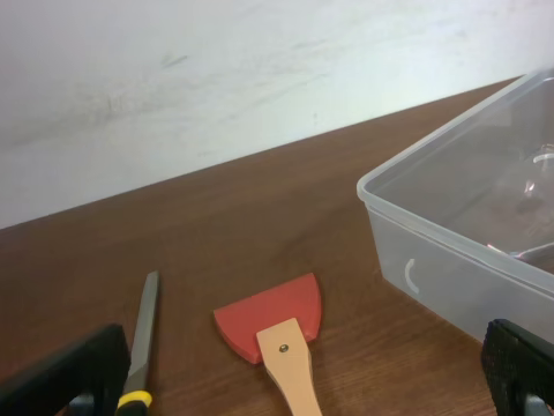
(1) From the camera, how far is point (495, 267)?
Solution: approx. 200 mm
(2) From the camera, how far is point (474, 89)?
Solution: approx. 622 mm
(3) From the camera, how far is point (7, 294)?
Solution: approx. 474 mm
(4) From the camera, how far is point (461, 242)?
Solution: approx. 218 mm
